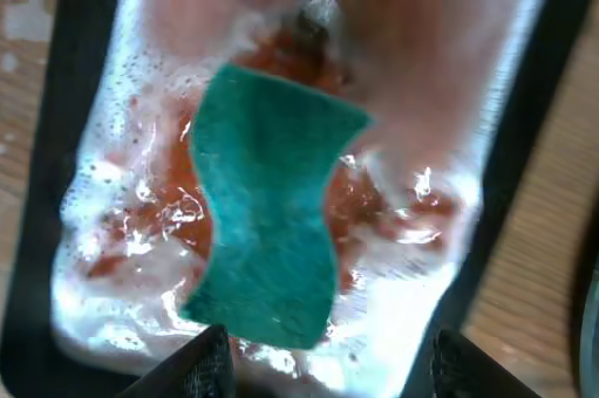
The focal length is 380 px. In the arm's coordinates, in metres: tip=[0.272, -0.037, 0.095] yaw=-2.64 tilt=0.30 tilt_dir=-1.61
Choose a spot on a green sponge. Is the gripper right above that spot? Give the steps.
Green sponge: at (273, 134)
Going straight down, the gripper lands at: (303, 257)
Offset right in the picture ≈ -0.011 m
Offset up in the picture ≈ 0.052 m
Picture right, in the arm's axes = (cos(yaw), sin(yaw)) = (cos(-2.64), sin(-2.64)) = (-0.877, -0.481)
Picture up, in the arm's axes = (-sin(yaw), cos(yaw)) = (0.481, -0.877)
Move = offset right * picture right + offset up * picture up = -0.011 * (-0.877, -0.481) + 0.052 * (0.481, -0.877) = (0.035, -0.040) m
New position = tip + move = (0.272, -0.037) + (0.035, -0.040) = (0.307, -0.077) m
Distance to move = sqrt(0.035^2 + (-0.040)^2) = 0.053 m
Lined up (within 0.02 m)? 0.053 >= 0.02, so no
